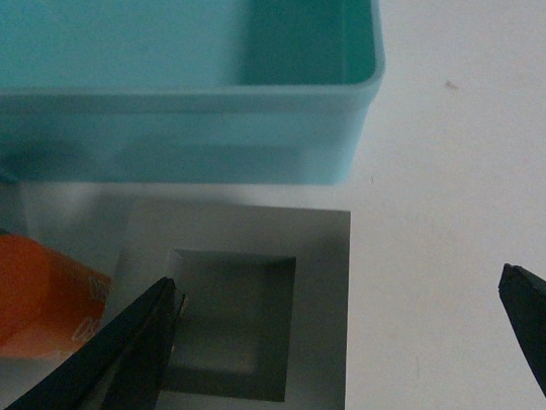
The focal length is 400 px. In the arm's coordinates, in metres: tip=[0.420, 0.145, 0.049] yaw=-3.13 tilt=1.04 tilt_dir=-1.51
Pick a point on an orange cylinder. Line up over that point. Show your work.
Orange cylinder: at (33, 300)
Going straight down, the gripper lands at: (321, 317)
Error right in the picture: about -0.110 m
Error up in the picture: about 0.008 m
Picture right, in the arm's axes = (cos(yaw), sin(yaw)) = (cos(-3.13), sin(-3.13)) = (-1.000, -0.012)
Picture up, in the arm's axes = (-sin(yaw), cos(yaw)) = (0.012, -1.000)
Move = error right * picture right + error up * picture up = -0.110 * (-1.000, -0.012) + 0.008 * (0.012, -1.000) = (0.110, -0.007) m
New position = tip + move = (0.420, 0.145) + (0.110, -0.007) = (0.530, 0.138) m
Length of the move = sqrt(0.110^2 + (-0.007)^2) = 0.110 m
Lined up already (within 0.02 m)? 0.110 >= 0.02, so no
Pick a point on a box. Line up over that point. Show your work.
Box: at (160, 62)
Going straight down, the gripper lands at: (321, 317)
Error right in the picture: about -0.117 m
Error up in the picture: about 0.203 m
Picture right, in the arm's axes = (cos(yaw), sin(yaw)) = (cos(-3.13), sin(-3.13)) = (-1.000, -0.012)
Picture up, in the arm's axes = (-sin(yaw), cos(yaw)) = (0.012, -1.000)
Move = error right * picture right + error up * picture up = -0.117 * (-1.000, -0.012) + 0.203 * (0.012, -1.000) = (0.119, -0.202) m
New position = tip + move = (0.420, 0.145) + (0.119, -0.202) = (0.539, -0.057) m
Length of the move = sqrt(0.119^2 + (-0.202)^2) = 0.234 m
Lined up already (within 0.02 m)? 0.234 >= 0.02, so no
